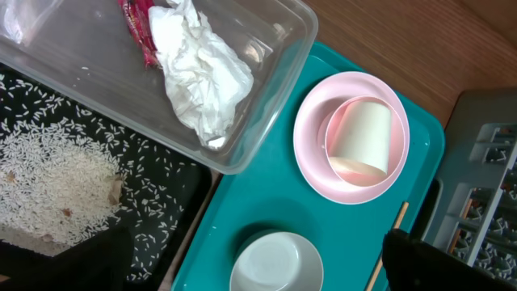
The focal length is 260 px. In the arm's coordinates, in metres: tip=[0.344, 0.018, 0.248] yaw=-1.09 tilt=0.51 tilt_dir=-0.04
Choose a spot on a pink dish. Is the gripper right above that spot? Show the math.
Pink dish: pixel (347, 85)
Where the gripper would land: (206, 168)
Error right in the image ≈ 0.198 m
Error up in the image ≈ 0.118 m
Image right, in the arm's axes = (cos(yaw), sin(yaw)) = (cos(-1.09), sin(-1.09)) = (0.462, -0.887)
Image up, in the arm's axes = (-sin(yaw), cos(yaw)) = (0.887, 0.462)
Move = error right × image right + error up × image up = 0.198 × (0.462, -0.887) + 0.118 × (0.887, 0.462) = (0.196, -0.121) m
Goal = tip + move = (0.344, 0.018) + (0.196, -0.121) = (0.540, -0.103) m
Distance to move = √(0.196² + (-0.121)²) = 0.230 m
Lined up (within 0.02 m)? 0.230 ≥ 0.02, so no
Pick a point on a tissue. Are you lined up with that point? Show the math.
Tissue: pixel (208, 78)
Where the gripper would land: (206, 168)
Error right in the image ≈ -0.001 m
Error up in the image ≈ 0.106 m
Image right, in the arm's axes = (cos(yaw), sin(yaw)) = (cos(-1.09), sin(-1.09)) = (0.462, -0.887)
Image up, in the arm's axes = (-sin(yaw), cos(yaw)) = (0.887, 0.462)
Move = error right × image right + error up × image up = -0.001 × (0.462, -0.887) + 0.106 × (0.887, 0.462) = (0.094, 0.050) m
Goal = tip + move = (0.344, 0.018) + (0.094, 0.050) = (0.438, 0.068) m
Distance to move = √(0.094² + 0.050²) = 0.106 m
Lined up (within 0.02 m)? 0.106 ≥ 0.02, so no
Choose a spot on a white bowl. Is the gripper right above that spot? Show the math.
White bowl: pixel (279, 263)
Where the gripper would land: (206, 168)
Error right in the image ≈ 0.101 m
Error up in the image ≈ -0.136 m
Image right, in the arm's axes = (cos(yaw), sin(yaw)) = (cos(-1.09), sin(-1.09)) = (0.462, -0.887)
Image up, in the arm's axes = (-sin(yaw), cos(yaw)) = (0.887, 0.462)
Move = error right × image right + error up × image up = 0.101 × (0.462, -0.887) + (-0.136) × (0.887, 0.462) = (-0.074, -0.152) m
Goal = tip + move = (0.344, 0.018) + (-0.074, -0.152) = (0.270, -0.134) m
Distance to move = √((-0.074)² + (-0.152)²) = 0.169 m
Lined up (within 0.02 m)? 0.169 ≥ 0.02, so no
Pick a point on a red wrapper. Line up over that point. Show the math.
Red wrapper: pixel (137, 27)
Where the gripper would land: (206, 168)
Error right in the image ≈ -0.076 m
Error up in the image ≈ 0.155 m
Image right, in the arm's axes = (cos(yaw), sin(yaw)) = (cos(-1.09), sin(-1.09)) = (0.462, -0.887)
Image up, in the arm's axes = (-sin(yaw), cos(yaw)) = (0.887, 0.462)
Move = error right × image right + error up × image up = -0.076 × (0.462, -0.887) + 0.155 × (0.887, 0.462) = (0.102, 0.139) m
Goal = tip + move = (0.344, 0.018) + (0.102, 0.139) = (0.446, 0.157) m
Distance to move = √(0.102² + 0.139²) = 0.172 m
Lined up to begin with (within 0.02 m)? 0.172 ≥ 0.02, so no
